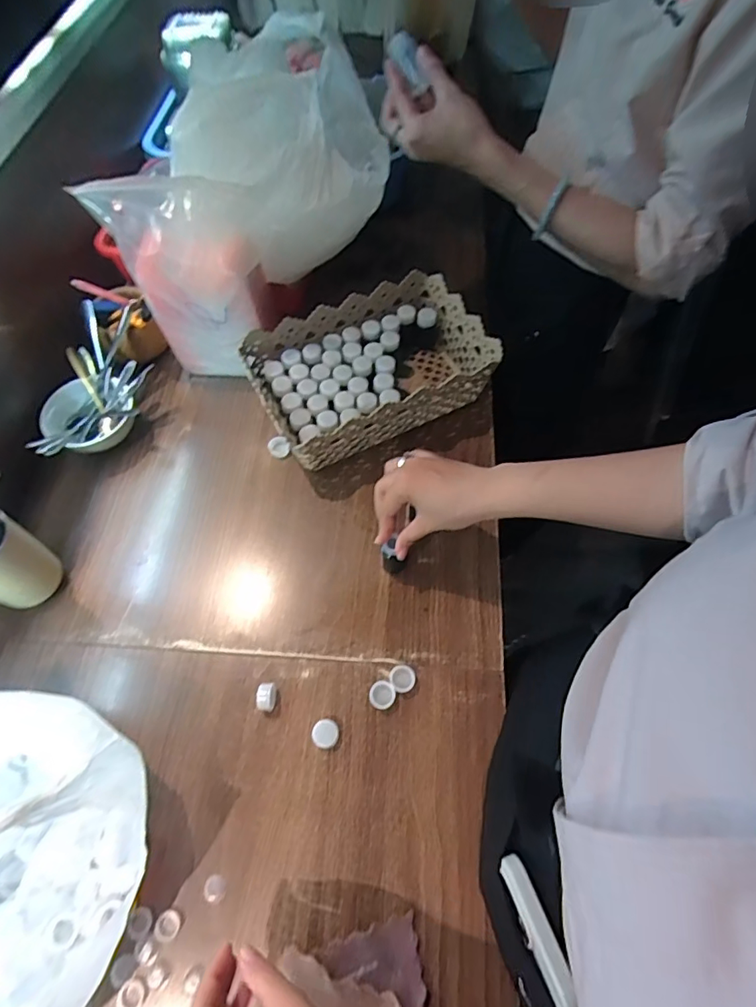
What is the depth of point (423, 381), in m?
0.64
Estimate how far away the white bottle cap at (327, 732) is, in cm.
50.9
